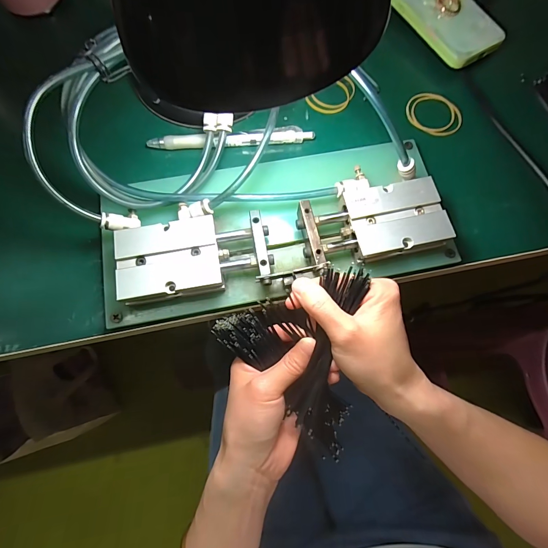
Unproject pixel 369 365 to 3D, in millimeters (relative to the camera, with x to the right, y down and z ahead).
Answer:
(62, 59, 210)

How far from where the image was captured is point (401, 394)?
212 mm

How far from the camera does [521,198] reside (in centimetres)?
28.1

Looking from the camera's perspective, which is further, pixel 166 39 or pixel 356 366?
pixel 356 366

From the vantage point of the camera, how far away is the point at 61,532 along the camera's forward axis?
39.55 inches

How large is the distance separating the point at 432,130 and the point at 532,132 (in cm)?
9.6

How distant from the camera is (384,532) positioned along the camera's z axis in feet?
1.269

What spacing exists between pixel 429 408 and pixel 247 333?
0.136m

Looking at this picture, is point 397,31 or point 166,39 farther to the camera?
point 397,31

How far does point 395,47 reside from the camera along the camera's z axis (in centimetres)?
32.7

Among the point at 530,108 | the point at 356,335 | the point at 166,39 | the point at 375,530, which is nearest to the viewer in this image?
the point at 166,39

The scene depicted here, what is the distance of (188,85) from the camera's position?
125 mm

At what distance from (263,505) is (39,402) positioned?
0.652 meters

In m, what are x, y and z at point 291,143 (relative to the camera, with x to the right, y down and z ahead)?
(0.017, -0.121, 0.298)

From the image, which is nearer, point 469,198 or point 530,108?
point 469,198

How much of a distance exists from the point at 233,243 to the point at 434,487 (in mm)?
377

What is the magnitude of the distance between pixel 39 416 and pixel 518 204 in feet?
2.845

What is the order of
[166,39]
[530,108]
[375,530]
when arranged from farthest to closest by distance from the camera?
[375,530] > [530,108] > [166,39]

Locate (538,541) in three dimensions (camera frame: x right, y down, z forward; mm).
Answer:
(201, 203, 244)

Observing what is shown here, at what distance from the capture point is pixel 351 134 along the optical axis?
305mm

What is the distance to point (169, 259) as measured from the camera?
23.5 centimetres

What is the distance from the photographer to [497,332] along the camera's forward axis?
745mm

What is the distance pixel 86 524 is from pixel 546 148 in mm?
1406
